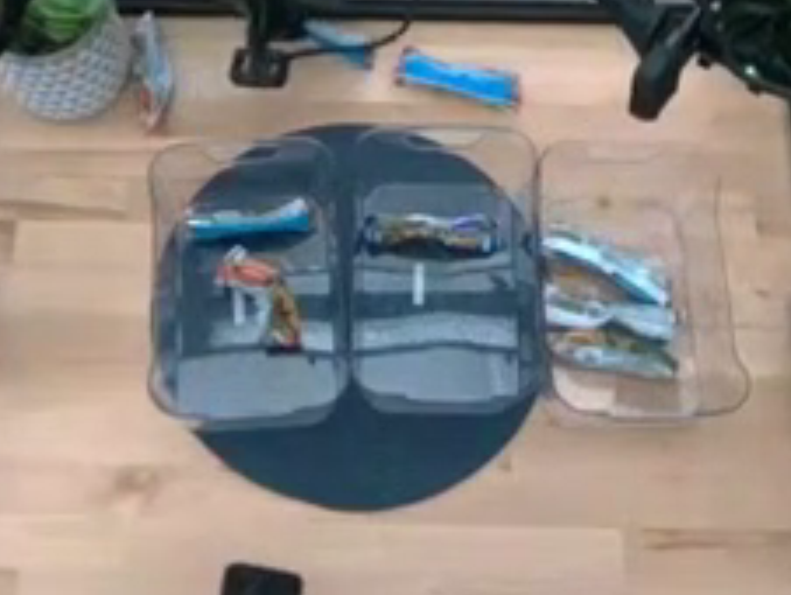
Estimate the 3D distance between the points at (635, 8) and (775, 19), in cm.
9.7
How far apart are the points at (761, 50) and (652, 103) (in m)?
0.081
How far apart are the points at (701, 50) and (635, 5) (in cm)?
5.8
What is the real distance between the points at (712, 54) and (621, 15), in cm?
7.2
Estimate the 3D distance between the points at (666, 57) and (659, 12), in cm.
4.1
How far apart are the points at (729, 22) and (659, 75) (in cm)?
5.8
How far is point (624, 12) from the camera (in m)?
0.815
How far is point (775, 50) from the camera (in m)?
0.767
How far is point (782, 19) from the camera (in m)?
0.771
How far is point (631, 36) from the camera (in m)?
0.830
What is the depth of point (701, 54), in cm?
80.8
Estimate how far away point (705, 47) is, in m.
0.798
